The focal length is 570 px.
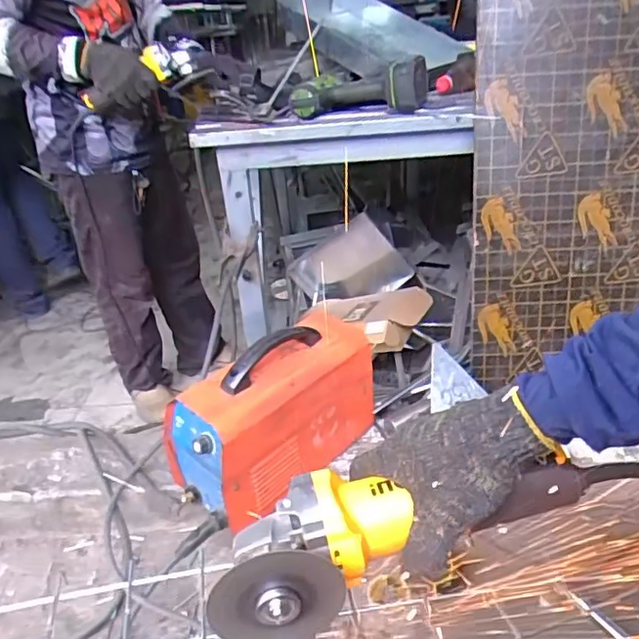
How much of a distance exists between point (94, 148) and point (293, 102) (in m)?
0.521

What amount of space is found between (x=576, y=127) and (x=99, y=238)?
1102 mm

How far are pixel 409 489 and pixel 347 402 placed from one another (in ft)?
1.780

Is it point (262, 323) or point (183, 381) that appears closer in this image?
point (262, 323)

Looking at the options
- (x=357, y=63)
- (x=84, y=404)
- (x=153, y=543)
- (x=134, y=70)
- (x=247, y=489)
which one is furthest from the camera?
(x=84, y=404)

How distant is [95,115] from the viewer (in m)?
1.242

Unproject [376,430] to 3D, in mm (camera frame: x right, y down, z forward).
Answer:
(103, 201, 1038)

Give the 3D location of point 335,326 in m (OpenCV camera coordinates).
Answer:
(0.027, 0.012, 0.966)

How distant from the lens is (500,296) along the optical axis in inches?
42.91

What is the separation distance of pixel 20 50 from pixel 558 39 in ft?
3.232

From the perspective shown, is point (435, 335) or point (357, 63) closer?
point (357, 63)

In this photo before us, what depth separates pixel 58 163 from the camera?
1.318 metres

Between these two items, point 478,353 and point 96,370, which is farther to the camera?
point 96,370

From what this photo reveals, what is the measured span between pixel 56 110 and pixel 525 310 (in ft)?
3.495

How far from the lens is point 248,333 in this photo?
129.1 cm

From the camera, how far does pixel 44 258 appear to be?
226.7 centimetres

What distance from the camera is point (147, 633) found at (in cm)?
83.9

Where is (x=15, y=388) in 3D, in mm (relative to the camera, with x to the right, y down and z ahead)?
(-1020, 231, 1921)

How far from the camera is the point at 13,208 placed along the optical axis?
85.80 inches

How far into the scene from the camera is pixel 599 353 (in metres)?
0.369

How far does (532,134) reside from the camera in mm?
1012

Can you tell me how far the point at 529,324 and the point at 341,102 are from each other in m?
0.558

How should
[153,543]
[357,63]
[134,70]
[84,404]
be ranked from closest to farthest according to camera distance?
[153,543] → [134,70] → [357,63] → [84,404]
